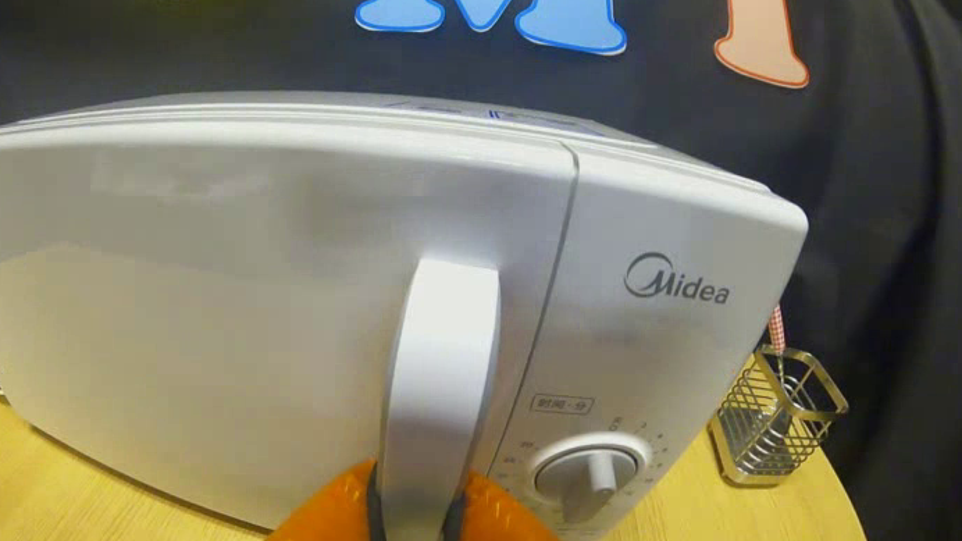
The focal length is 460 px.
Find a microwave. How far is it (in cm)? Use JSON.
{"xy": [292, 316], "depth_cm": 12.2}
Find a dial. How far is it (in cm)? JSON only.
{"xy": [585, 469], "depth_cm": 13.0}
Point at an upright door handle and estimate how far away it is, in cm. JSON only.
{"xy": [441, 385], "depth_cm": 9.2}
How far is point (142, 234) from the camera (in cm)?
11.7
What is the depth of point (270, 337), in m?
0.13
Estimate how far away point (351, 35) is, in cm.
49.0
